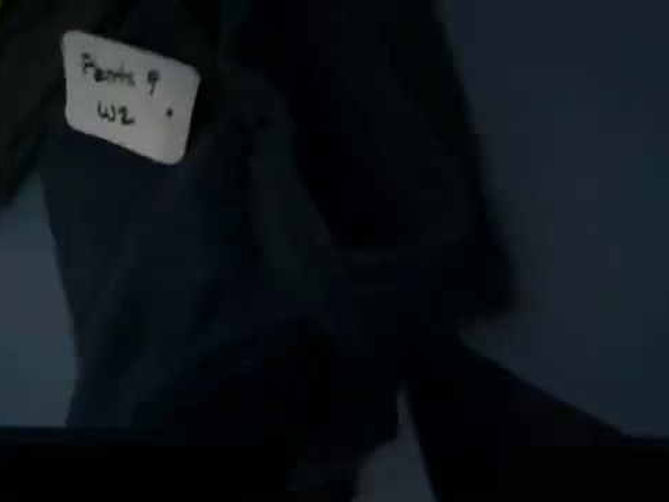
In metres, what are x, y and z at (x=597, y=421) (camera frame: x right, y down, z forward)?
(0.074, 0.048, 0.131)

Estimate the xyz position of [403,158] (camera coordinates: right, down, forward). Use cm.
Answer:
(2.4, -3.2, 15.9)

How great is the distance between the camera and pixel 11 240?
0.931ft

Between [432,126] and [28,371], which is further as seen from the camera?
[28,371]

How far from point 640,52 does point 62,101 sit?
27.2 cm

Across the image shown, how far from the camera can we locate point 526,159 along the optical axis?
0.149 meters

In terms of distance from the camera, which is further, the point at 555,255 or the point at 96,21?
the point at 96,21

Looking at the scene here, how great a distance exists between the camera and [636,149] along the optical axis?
0.446 ft

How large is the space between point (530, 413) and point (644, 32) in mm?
131

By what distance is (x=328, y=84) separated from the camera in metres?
0.167

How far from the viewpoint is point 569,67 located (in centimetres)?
14.7

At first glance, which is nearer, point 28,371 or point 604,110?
point 604,110

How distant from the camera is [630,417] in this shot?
0.419 feet

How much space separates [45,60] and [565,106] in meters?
0.262

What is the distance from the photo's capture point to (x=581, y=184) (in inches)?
5.54

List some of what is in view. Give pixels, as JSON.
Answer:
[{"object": "small white paper tag", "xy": [130, 96]}]

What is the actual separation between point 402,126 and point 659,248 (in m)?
0.085

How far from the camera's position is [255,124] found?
0.144m
